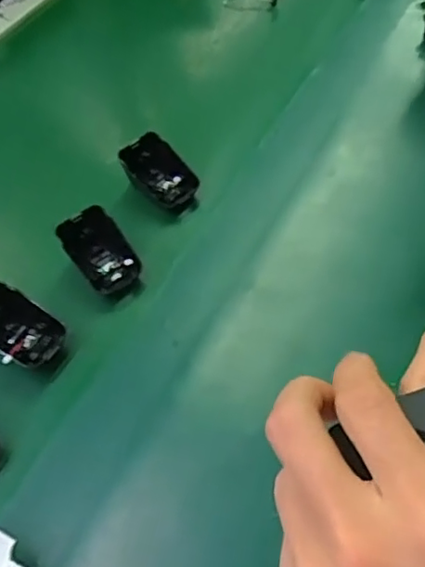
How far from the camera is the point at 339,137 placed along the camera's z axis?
0.553 metres

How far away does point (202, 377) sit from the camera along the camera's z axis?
1.332 feet

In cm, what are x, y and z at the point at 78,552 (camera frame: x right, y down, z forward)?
(-8.0, 16.2, 35.9)

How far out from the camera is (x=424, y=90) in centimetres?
59.4

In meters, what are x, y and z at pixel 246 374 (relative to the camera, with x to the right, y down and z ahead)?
(0.024, 0.063, 0.410)

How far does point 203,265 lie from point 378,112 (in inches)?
9.98

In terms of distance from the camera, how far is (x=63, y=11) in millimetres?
838

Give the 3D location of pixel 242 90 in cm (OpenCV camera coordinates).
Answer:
(4.1, -25.2, 77.0)

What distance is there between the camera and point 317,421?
0.197 metres

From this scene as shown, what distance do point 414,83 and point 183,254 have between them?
313 millimetres

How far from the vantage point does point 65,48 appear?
2.899ft

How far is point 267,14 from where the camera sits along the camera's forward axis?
0.707 m

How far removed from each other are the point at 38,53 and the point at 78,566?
29.19 inches

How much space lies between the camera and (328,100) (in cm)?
57.6

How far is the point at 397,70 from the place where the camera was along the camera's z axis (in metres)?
0.612
